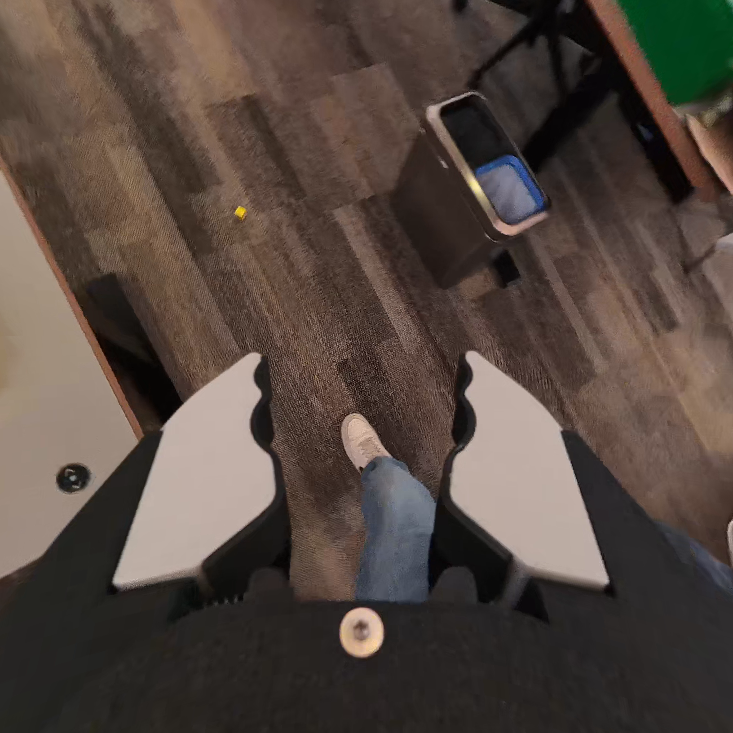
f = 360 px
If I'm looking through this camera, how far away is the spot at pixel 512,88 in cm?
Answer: The camera is 161 cm from the spot at pixel 512,88.
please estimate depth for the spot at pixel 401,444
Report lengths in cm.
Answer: The spot at pixel 401,444 sits about 121 cm away.
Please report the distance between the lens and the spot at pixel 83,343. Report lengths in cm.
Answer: The depth is 44 cm.
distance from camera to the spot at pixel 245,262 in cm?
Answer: Looks like 121 cm.
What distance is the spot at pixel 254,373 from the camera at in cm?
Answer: 11 cm, roughly.
